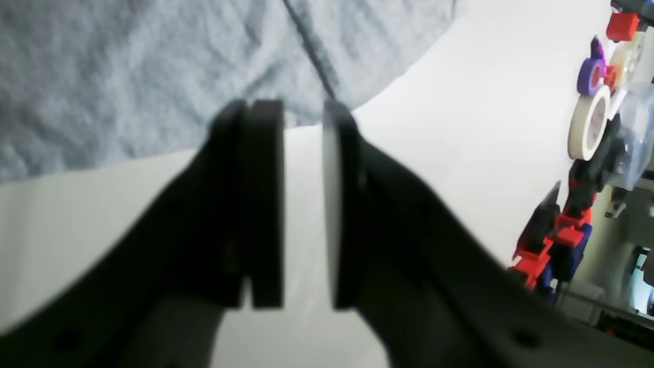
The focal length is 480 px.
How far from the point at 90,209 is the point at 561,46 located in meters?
0.596

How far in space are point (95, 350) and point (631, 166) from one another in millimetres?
946

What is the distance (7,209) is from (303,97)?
0.164 m

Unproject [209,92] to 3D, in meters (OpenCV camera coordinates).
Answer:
(-0.058, -0.045, 0.234)

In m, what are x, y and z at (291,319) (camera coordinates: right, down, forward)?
(-0.026, 0.096, 0.345)

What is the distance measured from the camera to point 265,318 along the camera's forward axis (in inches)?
12.64

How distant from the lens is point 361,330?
1.409 feet

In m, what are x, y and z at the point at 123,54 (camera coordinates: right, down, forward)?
(-0.085, -0.055, 0.197)

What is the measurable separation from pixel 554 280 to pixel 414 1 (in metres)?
0.587

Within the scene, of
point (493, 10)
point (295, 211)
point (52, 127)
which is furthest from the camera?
point (493, 10)

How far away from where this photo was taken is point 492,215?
23.42 inches

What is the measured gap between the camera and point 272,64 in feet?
0.854

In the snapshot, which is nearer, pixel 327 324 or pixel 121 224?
pixel 121 224

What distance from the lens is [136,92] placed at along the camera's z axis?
20.5 centimetres

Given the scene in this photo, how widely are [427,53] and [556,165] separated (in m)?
0.453

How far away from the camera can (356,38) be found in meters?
0.308

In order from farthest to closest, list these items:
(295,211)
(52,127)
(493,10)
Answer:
(493,10)
(295,211)
(52,127)

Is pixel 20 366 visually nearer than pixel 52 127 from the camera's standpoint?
Yes

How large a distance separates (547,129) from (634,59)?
0.259 metres

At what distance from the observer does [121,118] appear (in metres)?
0.203

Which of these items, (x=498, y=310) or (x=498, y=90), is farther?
(x=498, y=90)

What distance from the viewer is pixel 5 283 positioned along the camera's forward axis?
0.185 metres

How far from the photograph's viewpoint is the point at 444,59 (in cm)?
40.6
